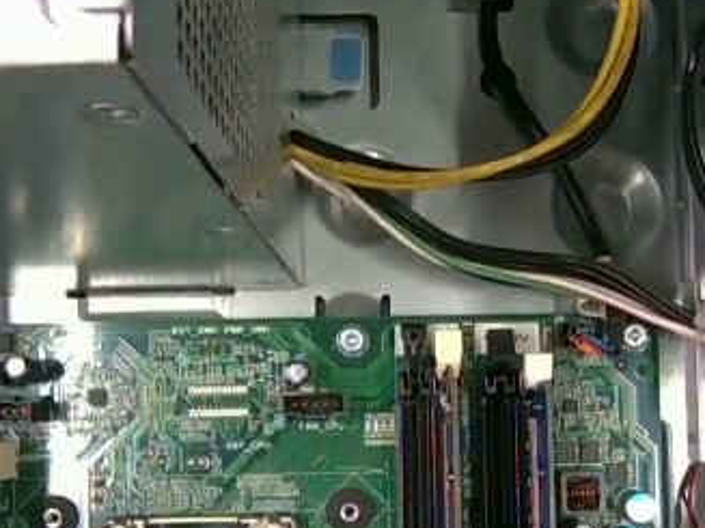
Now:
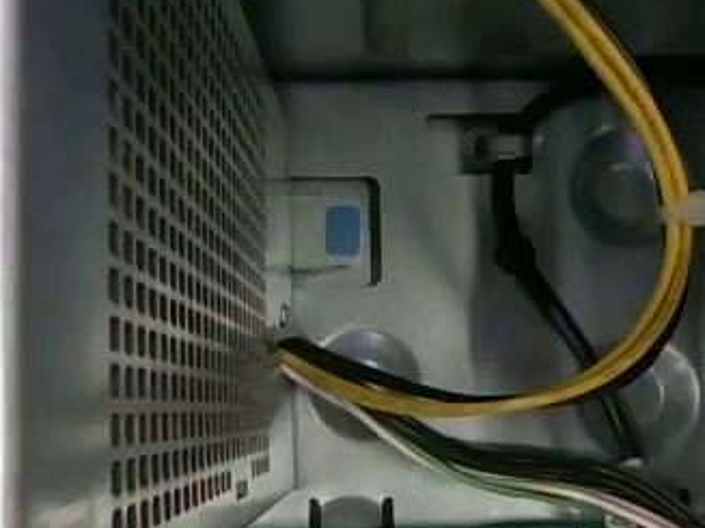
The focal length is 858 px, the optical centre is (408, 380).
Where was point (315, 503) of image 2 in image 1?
[321, 299]
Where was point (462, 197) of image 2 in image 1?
[451, 33]
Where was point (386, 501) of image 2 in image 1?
[384, 297]
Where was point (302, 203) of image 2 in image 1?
[310, 36]
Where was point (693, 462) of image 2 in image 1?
[657, 267]
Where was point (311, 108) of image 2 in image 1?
out of view
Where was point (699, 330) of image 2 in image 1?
[662, 150]
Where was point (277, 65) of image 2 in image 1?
out of view
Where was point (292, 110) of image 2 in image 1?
out of view
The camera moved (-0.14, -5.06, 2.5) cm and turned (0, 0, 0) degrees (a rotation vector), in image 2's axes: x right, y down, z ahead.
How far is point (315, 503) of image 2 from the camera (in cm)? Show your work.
In image 1: (321, 299)
Lens distortion: small
With the camera's turn undone = (321, 299) rotated by (0, 0, 0) degrees = (321, 299)
Disparity in y = 299 - 503 = -204 px
Pixels from centre = 299 - 380 = -81 px
Depth = (focal length · move down - pixels from centre · move ahead) / disparity = (858 · (-5.06) - (-81) · 2.5) / (-204) = (-4341.48 - (-202.5)) / (-204) = -4138.98 / (-204) = 20.3 cm
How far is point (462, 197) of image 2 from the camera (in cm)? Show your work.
In image 1: (451, 33)
Lens distortion: small
With the camera's turn undone = (451, 33) rotated by (0, 0, 0) degrees = (451, 33)
Disparity in y = 33 - 197 = -164 px
Pixels from centre = 33 - 380 = -347 px
Depth = (focal length · move down - pixels from centre · move ahead) / disparity = (858 · (-5.06) - (-347) · 2.5) / (-164) = (-4341.48 - (-867.5)) / (-164) = -3473.98 / (-164) = 21.2 cm
